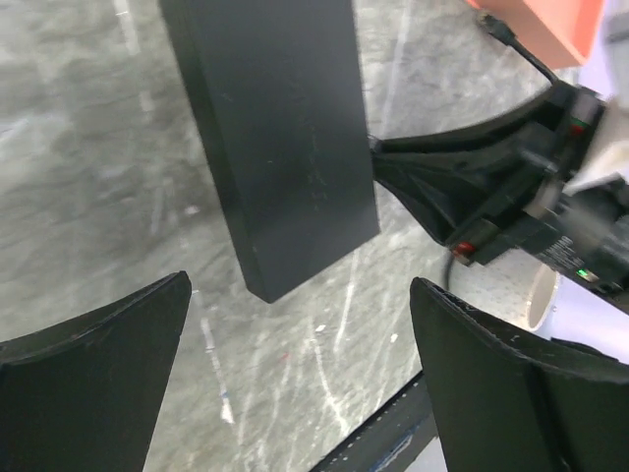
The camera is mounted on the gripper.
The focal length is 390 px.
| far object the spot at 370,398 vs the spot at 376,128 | spot at 370,398 |
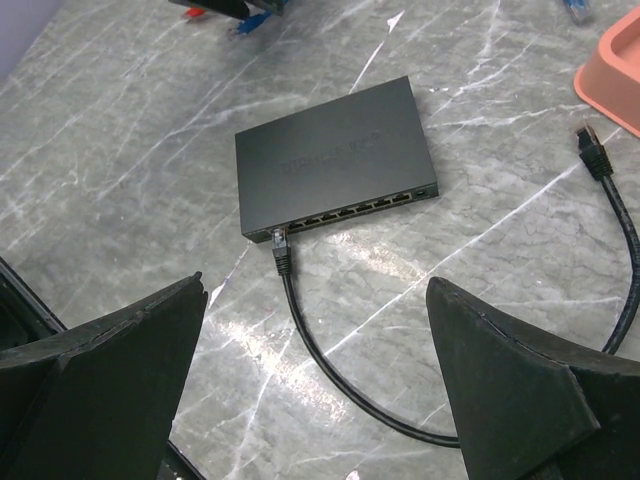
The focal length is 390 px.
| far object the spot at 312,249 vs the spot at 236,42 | spot at 236,42 |
